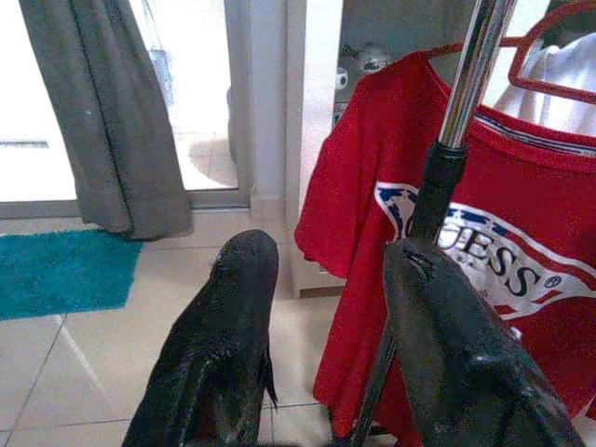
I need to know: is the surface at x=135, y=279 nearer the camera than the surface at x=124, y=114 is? no
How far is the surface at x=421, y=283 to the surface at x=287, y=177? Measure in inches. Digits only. 39.8
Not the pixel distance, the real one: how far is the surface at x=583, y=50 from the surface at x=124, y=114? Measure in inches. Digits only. 35.5
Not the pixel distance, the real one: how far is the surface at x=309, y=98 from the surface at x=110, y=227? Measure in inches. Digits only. 28.4
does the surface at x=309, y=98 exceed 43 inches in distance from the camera no
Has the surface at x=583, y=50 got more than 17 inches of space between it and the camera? no
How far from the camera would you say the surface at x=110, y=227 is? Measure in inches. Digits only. 42.2
